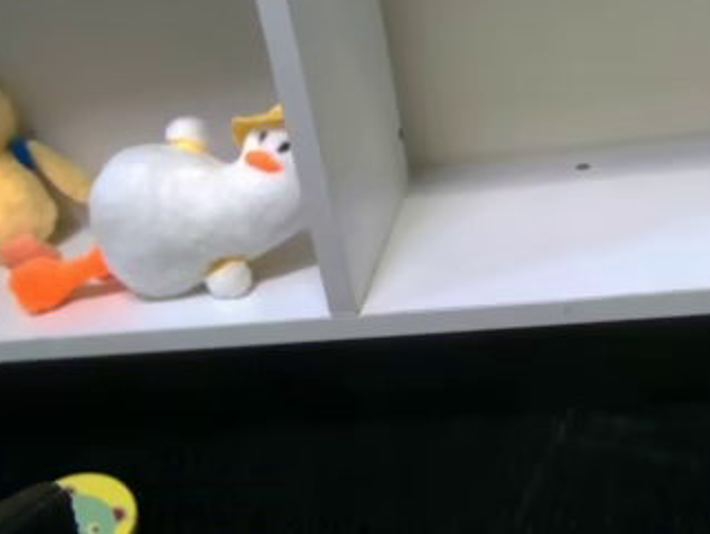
Query: In the picture, is moving to the white duck plush from the centre a move away from or towards the right edge?
Result: away from
Query: Which half of a mirrored copy of this photo contains the white duck plush, left or right?
Result: right
